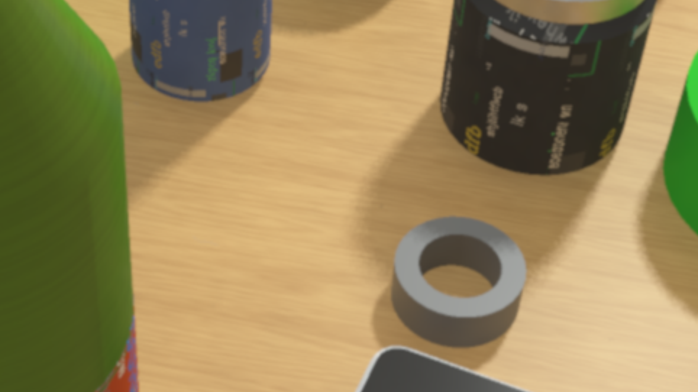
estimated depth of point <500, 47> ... 65 centimeters
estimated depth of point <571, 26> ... 64 centimeters
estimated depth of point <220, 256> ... 66 centimeters
